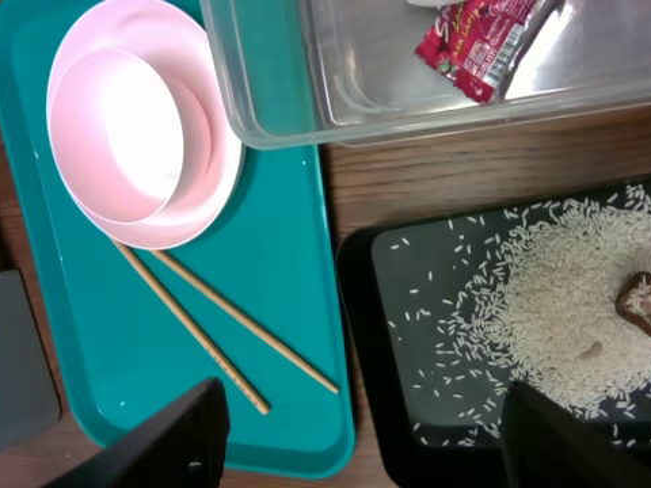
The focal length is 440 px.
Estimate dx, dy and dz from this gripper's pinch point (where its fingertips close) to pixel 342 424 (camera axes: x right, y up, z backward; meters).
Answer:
(0.006, -0.109, -0.254)

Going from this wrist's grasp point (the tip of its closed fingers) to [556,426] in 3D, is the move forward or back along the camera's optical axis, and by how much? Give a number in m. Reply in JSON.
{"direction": "back", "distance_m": 0.027}

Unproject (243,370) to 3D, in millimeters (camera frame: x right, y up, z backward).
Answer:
(-68, -107, -378)

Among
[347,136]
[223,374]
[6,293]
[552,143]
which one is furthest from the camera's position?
[6,293]

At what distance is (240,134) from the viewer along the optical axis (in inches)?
8.48

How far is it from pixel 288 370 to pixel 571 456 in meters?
0.314

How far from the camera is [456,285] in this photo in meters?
0.290

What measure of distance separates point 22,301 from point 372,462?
0.383 meters

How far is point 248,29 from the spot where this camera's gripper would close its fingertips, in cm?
20.1

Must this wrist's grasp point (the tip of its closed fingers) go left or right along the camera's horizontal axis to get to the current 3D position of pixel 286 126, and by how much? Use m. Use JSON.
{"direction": "left", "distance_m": 0.029}

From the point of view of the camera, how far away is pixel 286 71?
0.866 ft

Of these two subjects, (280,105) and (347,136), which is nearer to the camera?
(347,136)

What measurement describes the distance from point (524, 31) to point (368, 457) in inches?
12.37

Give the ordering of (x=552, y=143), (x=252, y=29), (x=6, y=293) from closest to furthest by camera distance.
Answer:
1. (x=252, y=29)
2. (x=552, y=143)
3. (x=6, y=293)

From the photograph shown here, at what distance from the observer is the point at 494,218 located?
0.272 metres

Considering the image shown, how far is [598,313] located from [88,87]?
39.4cm

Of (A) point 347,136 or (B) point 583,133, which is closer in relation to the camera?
(A) point 347,136

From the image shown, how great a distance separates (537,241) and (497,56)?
4.44 inches

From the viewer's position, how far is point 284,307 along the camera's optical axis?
0.349 m

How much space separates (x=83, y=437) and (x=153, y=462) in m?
0.509

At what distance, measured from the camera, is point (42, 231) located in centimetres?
43.3

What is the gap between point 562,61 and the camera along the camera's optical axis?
23.9 centimetres

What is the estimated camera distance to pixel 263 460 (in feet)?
1.251

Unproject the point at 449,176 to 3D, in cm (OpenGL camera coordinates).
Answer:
(8.1, 4.4, -28.2)

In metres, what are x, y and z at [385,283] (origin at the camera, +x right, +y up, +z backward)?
(0.043, -0.028, -0.311)

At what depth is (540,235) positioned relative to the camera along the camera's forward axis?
0.262 m
